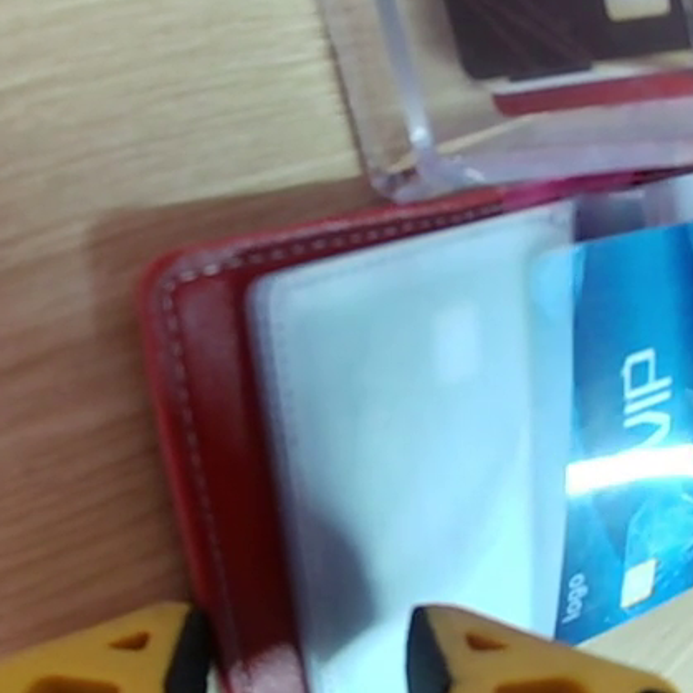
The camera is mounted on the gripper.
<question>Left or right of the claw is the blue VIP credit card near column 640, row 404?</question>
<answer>right</answer>
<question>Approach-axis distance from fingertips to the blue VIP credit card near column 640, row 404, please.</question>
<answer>3.1 centimeters</answer>
